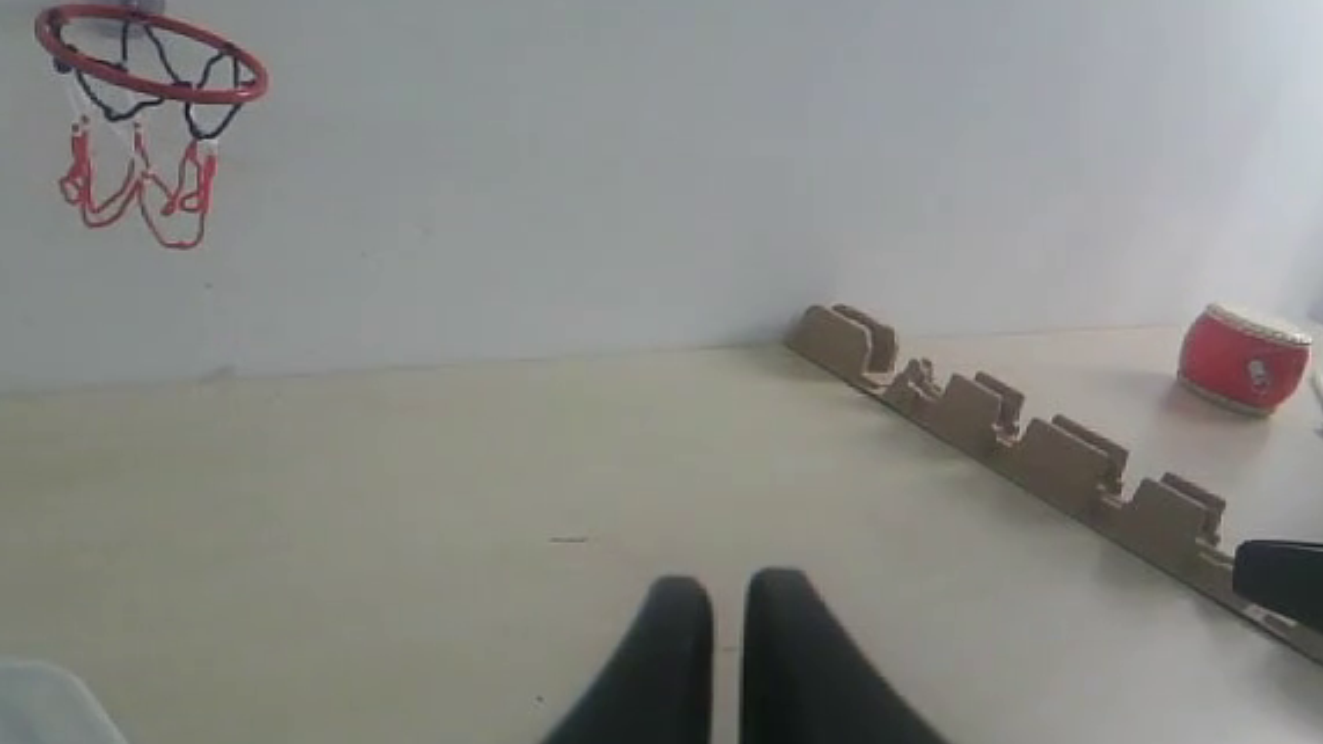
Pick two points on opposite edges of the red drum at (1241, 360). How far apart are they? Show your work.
Real size: about 10.9 cm
Opposite edges: (1224, 405), (1259, 317)
Size in the image = sqrt((1259 - 1224)^2 + (405 - 317)^2) = 95 px
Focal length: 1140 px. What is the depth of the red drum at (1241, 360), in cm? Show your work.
Depth = focal length * real size / size in the image = 1140 * 10.9 / 95 = 130.8 cm
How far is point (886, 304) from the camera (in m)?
1.188
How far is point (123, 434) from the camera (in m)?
0.650
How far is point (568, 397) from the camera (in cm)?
86.0
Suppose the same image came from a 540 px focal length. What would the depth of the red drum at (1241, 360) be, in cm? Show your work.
Depth = focal length * real size / size in the image = 540 * 10.9 / 95 = 62.0 cm
